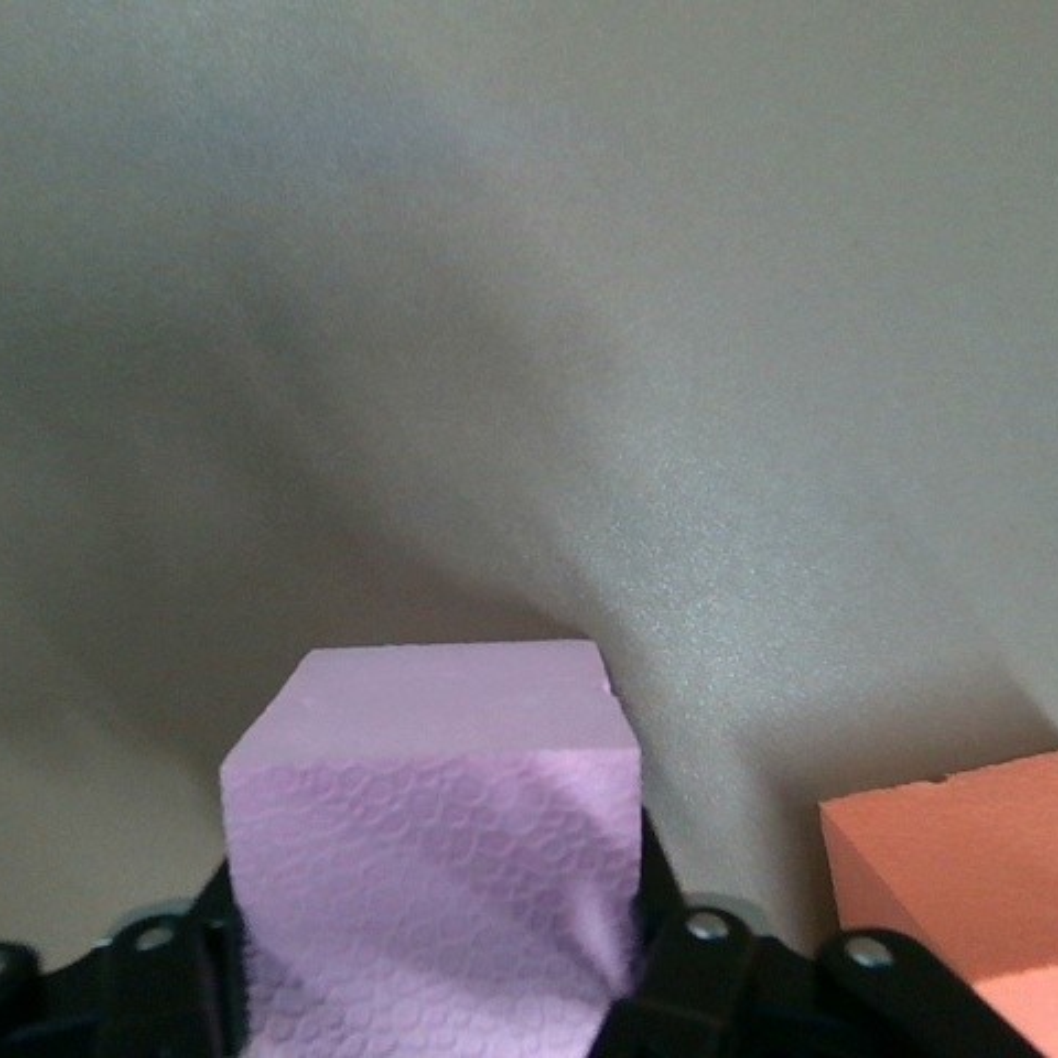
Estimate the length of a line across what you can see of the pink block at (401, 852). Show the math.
True size ≈ 5.7 cm
Edge pixels: (230, 858), (638, 846)
Size in pixels = √((638 - 230)² + (858 - 846)²) = 408 px
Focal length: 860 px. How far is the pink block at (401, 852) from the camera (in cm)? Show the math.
Distance = focal length × true size / size in pixels = 860 × 5.7 / 408 = 12.0 cm
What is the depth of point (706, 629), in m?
0.179
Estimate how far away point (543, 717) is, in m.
0.132
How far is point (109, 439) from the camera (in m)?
0.170
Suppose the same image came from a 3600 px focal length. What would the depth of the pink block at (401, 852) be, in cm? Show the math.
Distance = focal length × true size / size in pixels = 3600 × 5.7 / 408 = 50.3 cm
